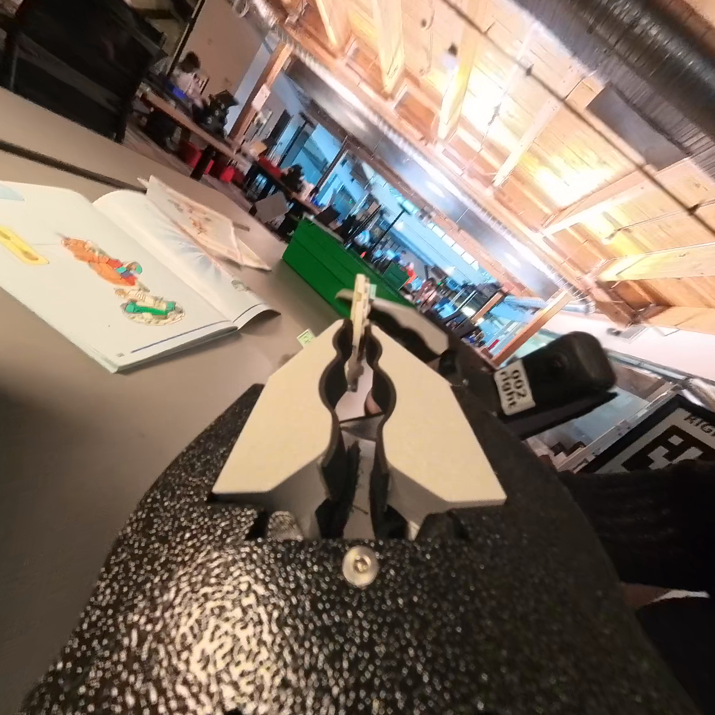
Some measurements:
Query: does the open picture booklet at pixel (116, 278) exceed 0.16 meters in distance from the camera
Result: yes
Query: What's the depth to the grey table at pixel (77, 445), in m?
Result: 0.126 meters
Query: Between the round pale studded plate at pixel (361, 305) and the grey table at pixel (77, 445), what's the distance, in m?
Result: 0.135 meters
